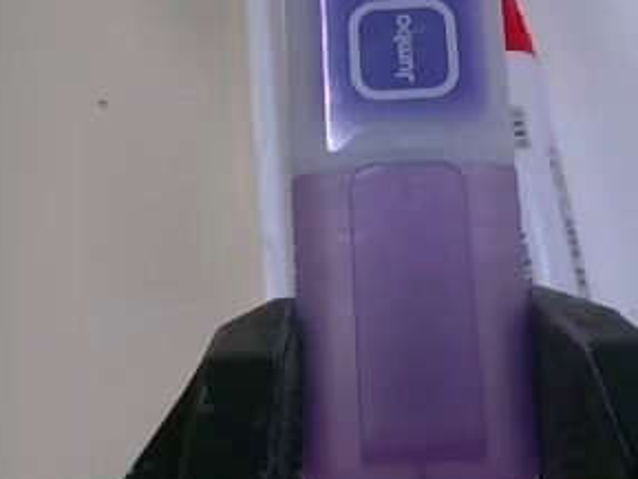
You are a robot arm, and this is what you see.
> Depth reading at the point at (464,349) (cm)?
9.2 centimetres from the camera.
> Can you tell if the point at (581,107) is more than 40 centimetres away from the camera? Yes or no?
No
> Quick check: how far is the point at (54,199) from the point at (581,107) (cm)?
Just about 10.4 centimetres.
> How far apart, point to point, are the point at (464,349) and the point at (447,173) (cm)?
My estimate is 1.9 centimetres.
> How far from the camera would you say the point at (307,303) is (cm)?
It's about 9.6 centimetres away.
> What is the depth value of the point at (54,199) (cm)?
Roughly 16.2 centimetres from the viewpoint.
